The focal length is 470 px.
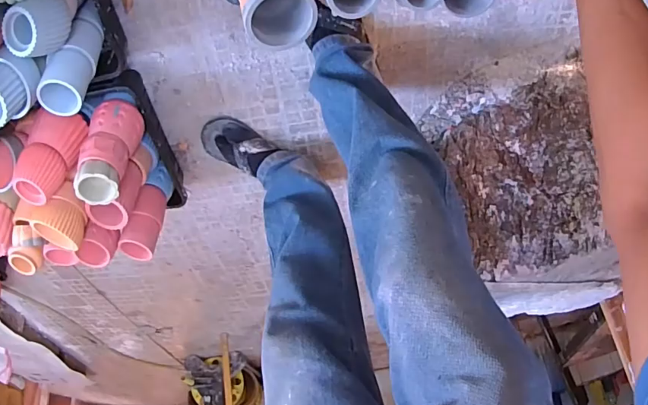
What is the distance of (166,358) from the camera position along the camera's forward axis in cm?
194.0

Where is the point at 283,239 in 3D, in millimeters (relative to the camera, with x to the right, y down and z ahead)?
(-72, 66, 831)

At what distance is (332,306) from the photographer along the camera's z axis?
2.291 ft

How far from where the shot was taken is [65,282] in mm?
1383

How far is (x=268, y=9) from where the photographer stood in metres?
0.53

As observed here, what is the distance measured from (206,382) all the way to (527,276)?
59.91 inches

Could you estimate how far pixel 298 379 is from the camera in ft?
1.97

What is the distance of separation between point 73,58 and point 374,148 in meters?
0.46

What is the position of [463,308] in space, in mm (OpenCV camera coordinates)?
(130, 102, 420)

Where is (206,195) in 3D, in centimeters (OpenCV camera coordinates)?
(-28.6, -1.3, 111.2)

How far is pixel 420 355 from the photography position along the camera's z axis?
42.0 cm

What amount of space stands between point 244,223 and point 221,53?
0.53 metres

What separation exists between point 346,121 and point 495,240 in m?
0.37

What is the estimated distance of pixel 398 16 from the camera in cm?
76.6

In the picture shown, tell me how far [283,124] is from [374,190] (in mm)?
427

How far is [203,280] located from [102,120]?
78.8cm

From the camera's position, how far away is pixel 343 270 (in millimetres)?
763

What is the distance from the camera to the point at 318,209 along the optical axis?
83.5cm
